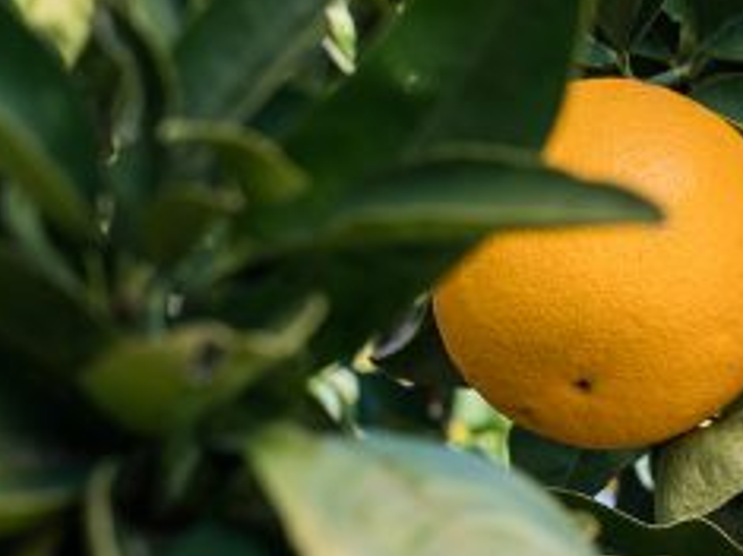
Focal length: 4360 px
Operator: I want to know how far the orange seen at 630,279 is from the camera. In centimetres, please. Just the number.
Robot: 86.9
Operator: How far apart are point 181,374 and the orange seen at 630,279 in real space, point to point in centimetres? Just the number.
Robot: 20.4
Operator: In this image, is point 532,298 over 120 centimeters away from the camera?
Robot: Nope.
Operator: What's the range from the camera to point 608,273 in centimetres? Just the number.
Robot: 86.7
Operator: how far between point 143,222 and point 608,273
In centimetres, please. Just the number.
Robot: 18.9
